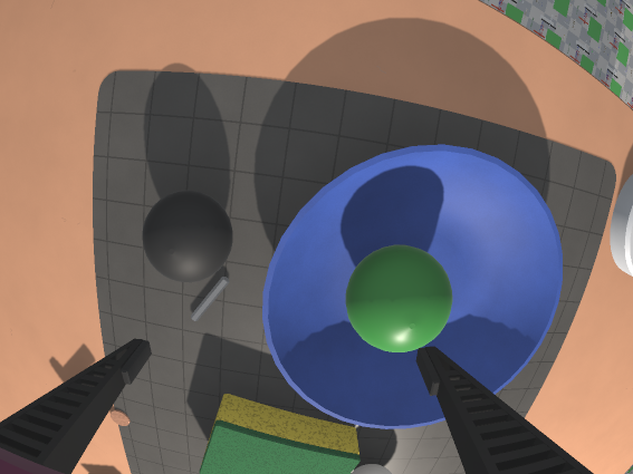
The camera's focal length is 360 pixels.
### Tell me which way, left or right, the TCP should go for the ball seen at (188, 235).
Left

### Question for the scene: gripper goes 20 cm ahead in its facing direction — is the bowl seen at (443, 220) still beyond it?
Nope

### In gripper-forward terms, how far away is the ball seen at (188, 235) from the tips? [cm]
6.2 cm

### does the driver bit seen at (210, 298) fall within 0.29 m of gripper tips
Yep

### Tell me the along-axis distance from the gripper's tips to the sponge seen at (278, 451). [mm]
77 mm

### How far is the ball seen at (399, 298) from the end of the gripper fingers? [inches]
2.8 in

